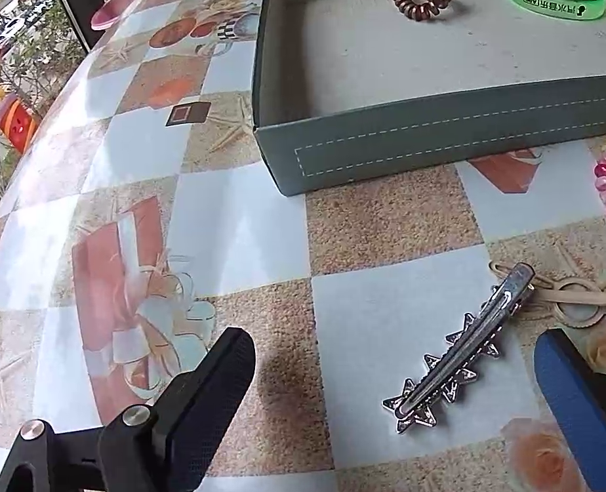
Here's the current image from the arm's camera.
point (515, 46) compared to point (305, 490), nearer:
point (305, 490)
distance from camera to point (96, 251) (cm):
17.3
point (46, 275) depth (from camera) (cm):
17.2
